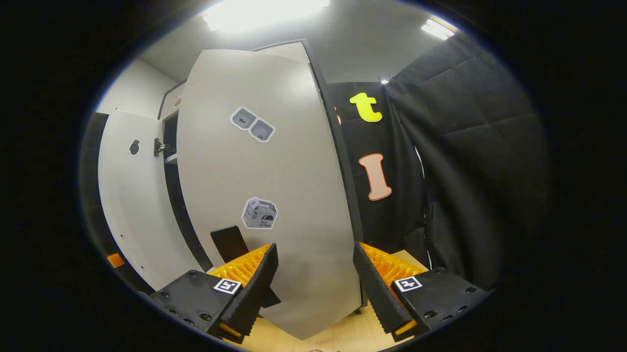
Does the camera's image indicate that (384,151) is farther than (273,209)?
Yes

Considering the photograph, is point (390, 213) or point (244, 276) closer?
point (244, 276)

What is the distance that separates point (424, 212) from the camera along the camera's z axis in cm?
82.7

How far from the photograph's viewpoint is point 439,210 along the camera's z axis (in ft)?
2.38

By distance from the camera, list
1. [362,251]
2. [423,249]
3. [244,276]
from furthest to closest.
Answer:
1. [423,249]
2. [362,251]
3. [244,276]

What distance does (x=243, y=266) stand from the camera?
9.2cm

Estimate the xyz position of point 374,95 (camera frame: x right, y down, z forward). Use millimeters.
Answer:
(460, -729, 963)

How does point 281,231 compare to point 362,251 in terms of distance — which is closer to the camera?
point 362,251

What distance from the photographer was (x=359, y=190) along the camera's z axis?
33.66 inches

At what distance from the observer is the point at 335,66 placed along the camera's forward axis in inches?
38.15

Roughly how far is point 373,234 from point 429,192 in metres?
0.47

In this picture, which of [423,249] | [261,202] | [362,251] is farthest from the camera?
[423,249]

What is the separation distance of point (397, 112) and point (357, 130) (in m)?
0.41

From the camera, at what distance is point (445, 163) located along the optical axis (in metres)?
0.63

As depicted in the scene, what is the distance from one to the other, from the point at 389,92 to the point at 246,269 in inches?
53.49

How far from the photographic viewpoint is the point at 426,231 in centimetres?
77.6

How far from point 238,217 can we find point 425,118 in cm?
100.3

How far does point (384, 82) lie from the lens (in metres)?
0.96

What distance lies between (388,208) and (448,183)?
0.42 metres

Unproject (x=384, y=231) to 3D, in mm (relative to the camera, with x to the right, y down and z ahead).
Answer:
(438, 364, 865)

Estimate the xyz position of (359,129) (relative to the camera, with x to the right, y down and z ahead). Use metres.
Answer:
(0.278, -0.350, 0.896)

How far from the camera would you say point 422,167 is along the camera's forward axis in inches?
33.14

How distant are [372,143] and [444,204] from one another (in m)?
0.62
